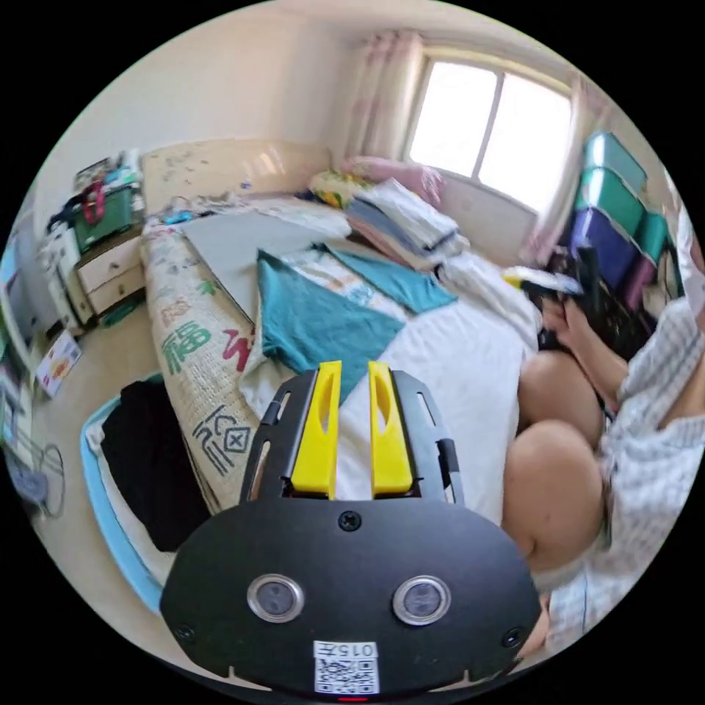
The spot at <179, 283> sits 0.360 metres from the camera.
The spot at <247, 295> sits 0.327 metres from the camera.
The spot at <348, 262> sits 0.472 metres from the camera.
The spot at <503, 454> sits 0.197 metres from the camera.
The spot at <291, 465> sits 0.065 metres from the camera.
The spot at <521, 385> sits 0.292 metres from the camera.
